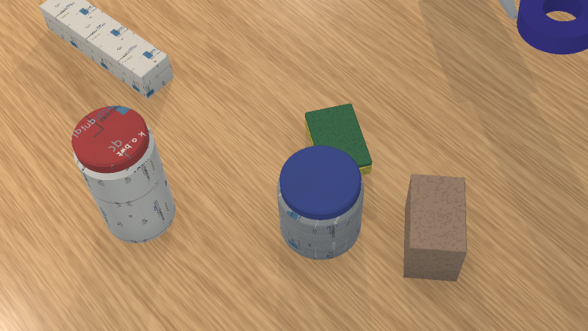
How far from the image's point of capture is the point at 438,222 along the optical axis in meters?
0.744

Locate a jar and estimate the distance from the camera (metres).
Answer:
[124, 173], 0.706 metres

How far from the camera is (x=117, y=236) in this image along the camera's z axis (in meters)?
0.810

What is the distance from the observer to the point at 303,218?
28.96 inches

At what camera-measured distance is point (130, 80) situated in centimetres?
92.7

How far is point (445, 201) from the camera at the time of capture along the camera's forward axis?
0.756 metres

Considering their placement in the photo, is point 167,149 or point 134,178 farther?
point 167,149

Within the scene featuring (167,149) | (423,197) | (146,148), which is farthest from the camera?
(167,149)

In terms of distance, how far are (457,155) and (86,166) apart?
0.421 metres

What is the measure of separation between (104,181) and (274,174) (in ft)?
0.723

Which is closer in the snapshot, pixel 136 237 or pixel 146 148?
pixel 146 148

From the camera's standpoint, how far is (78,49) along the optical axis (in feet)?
3.205

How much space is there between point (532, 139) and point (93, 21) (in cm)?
55.9

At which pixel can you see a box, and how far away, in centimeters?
(435, 227), 74.0 centimeters

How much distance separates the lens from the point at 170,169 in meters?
0.871

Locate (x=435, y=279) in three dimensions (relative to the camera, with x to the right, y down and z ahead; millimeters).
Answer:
(149, 120, 782)

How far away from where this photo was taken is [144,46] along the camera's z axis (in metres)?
0.922

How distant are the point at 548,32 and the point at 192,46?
0.506m

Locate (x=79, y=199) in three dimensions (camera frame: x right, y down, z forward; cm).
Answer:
(-24.4, 3.9, 85.2)
